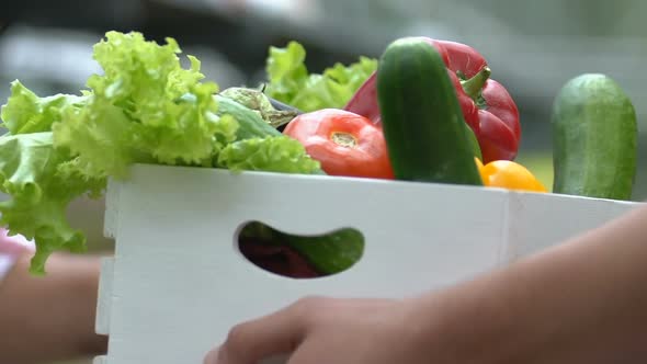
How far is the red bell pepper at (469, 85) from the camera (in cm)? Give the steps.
Endpoints: (355, 92), (518, 149)
True size ≈ 20.9 cm
Apparent size = sqrt((518 - 355)^2 + (149 - 92)^2) = 173 px
Focal length ≈ 840 px
Distance = focal length * true size / apparent size = 840 * 20.9 / 173 = 101.5 cm
